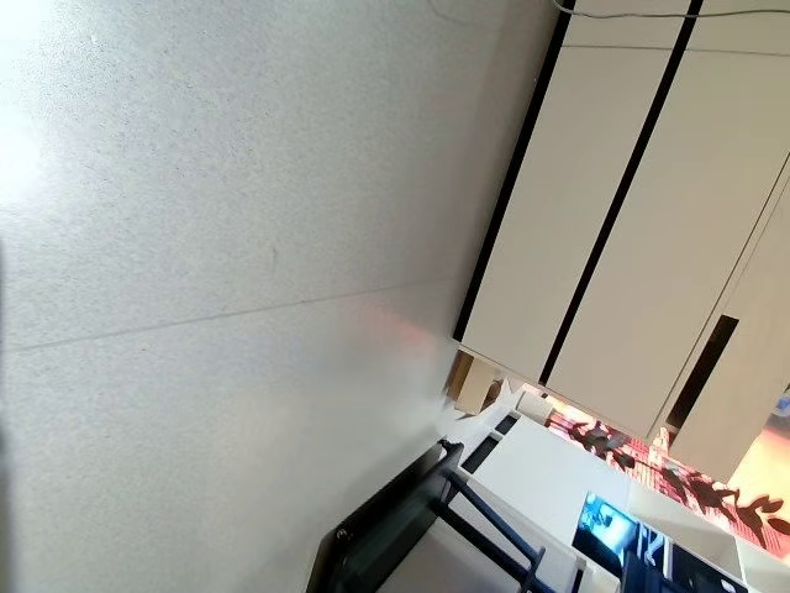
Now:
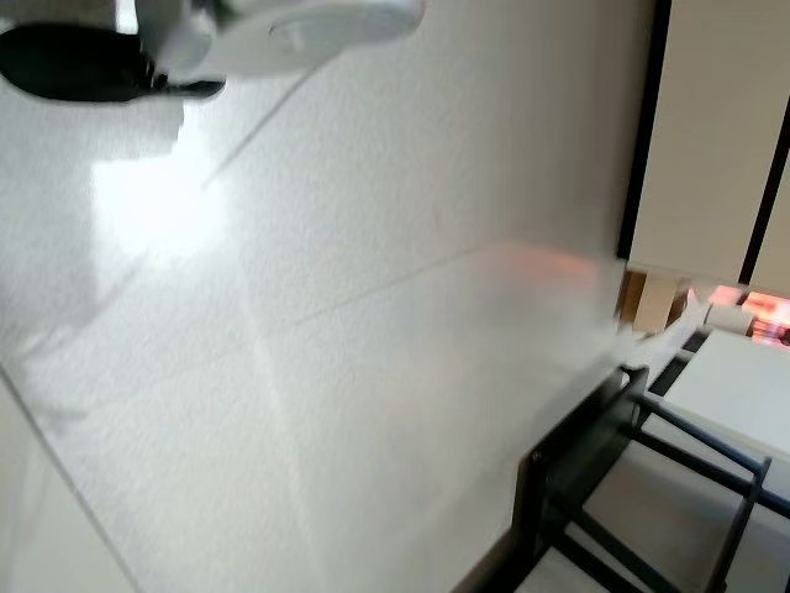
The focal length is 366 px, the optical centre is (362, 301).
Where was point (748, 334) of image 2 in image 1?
[546, 424]
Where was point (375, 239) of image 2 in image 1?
[185, 262]
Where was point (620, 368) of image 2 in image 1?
[440, 442]
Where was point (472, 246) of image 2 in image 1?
[311, 298]
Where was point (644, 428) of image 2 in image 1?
[451, 505]
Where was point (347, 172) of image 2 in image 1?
[159, 172]
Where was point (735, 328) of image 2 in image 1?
[537, 417]
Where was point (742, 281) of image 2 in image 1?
[541, 381]
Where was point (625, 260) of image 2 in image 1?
[458, 341]
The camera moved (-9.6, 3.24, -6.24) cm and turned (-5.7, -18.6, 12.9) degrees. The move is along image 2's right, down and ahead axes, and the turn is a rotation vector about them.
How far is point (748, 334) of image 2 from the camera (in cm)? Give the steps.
Match in image 1: (546, 424)
Lens distortion: small
Without the rotation = (546, 424) rotated by (5.7, 18.6, -12.9) degrees = (750, 343)
Parallax in y = 343 − 334 = 9 px, too small to triangulate
Depth by eye ≈ 174.9 cm
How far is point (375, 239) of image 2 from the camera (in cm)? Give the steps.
Match in image 1: (185, 262)
Lens distortion: small
Without the rotation = (185, 262) rotated by (5.7, 18.6, -12.9) degrees = (306, 255)
Parallax in x = 306 − 375 = -69 px
Pixels from centre = 306 − 362 = -56 px
Depth = (focal length × move right − pixels from centre × move ahead) ÷ parallax = (366 × (-9.6) − (-56) × (-6.24)) ÷ (-69) = (-3513.6 − 349.44) ÷ (-69) = -3863.04 ÷ (-69) = 56.0 cm
